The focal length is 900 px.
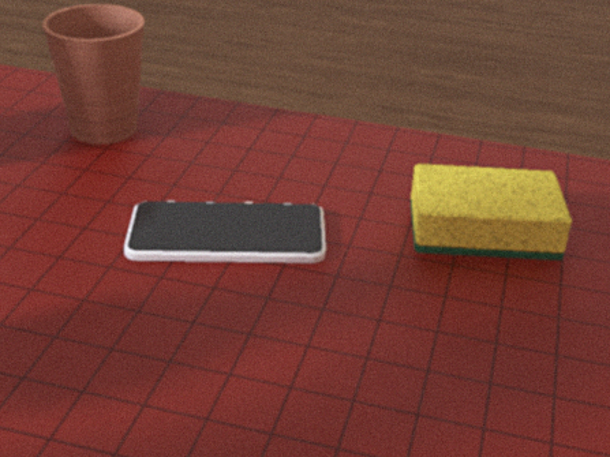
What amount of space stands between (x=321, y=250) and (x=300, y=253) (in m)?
0.015

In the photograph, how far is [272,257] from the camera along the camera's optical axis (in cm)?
63.6

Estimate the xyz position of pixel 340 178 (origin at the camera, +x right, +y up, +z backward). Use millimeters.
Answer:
(29, 41, -740)

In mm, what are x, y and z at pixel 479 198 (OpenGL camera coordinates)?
(127, 22, -653)

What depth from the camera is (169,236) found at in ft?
2.129

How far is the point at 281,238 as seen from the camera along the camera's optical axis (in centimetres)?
65.2

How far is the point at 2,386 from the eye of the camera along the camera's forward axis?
532 millimetres

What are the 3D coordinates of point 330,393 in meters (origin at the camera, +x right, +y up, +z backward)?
(0.015, -0.097, -0.535)

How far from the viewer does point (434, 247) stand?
2.139ft

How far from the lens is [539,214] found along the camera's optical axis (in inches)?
25.08

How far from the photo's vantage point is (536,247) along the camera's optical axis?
25.45 inches

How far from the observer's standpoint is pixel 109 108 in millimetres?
753

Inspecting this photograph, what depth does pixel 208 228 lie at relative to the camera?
2.162 feet
